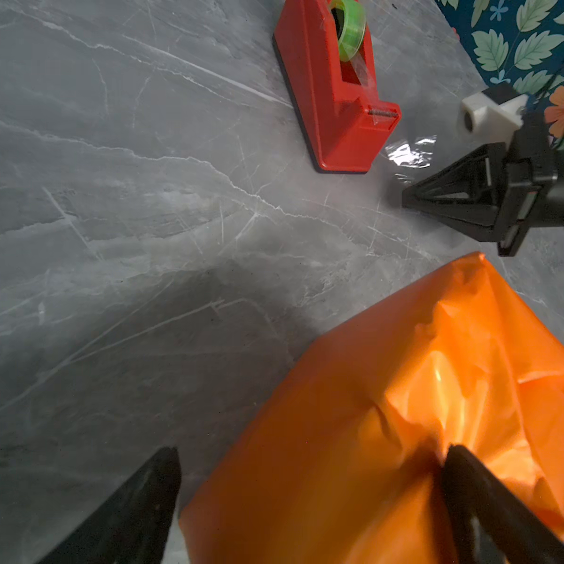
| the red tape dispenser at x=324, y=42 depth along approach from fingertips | 24 centimetres |
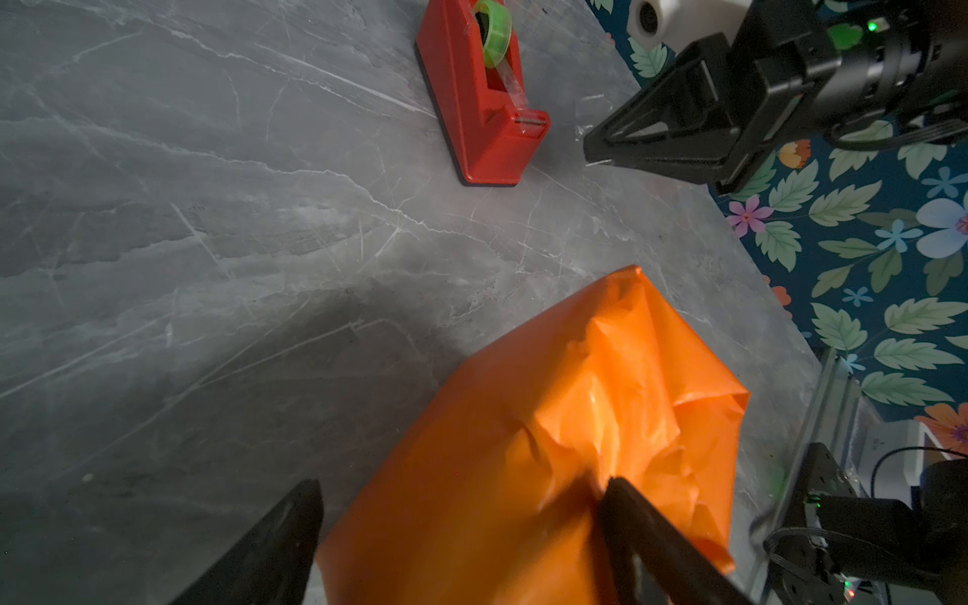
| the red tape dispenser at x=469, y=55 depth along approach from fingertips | 24 centimetres |
